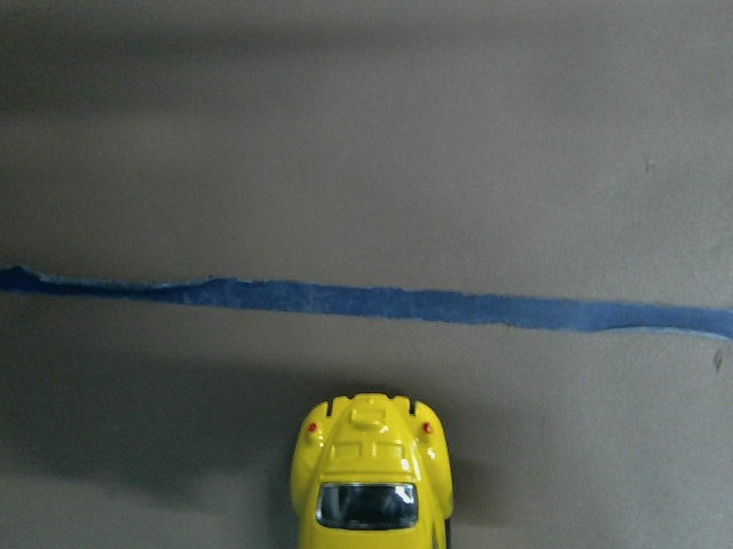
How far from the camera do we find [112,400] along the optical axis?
174 mm

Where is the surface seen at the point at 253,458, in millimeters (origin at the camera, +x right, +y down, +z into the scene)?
(-37, 61, 173)

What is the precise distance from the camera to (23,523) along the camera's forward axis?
0.183m

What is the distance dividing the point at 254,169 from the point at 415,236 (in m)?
0.053

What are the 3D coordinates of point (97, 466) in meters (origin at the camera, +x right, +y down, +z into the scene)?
(-0.091, 0.065, 0.178)

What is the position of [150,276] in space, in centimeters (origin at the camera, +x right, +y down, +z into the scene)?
(-6.9, 0.1, 16.8)

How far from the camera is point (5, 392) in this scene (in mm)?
177

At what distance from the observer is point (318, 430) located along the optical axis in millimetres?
151

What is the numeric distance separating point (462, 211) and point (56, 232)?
12.8cm

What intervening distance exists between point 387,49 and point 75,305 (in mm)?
127

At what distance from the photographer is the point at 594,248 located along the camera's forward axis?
0.156m

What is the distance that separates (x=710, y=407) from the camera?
0.160m

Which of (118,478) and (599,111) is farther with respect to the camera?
(118,478)

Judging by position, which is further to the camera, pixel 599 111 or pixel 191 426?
pixel 191 426

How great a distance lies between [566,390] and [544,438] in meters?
0.017

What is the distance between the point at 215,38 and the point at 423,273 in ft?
0.307

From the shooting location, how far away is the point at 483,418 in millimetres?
166

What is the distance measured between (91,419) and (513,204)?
6.02 inches

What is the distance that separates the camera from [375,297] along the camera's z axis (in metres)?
0.163

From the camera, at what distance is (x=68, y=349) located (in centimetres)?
17.3
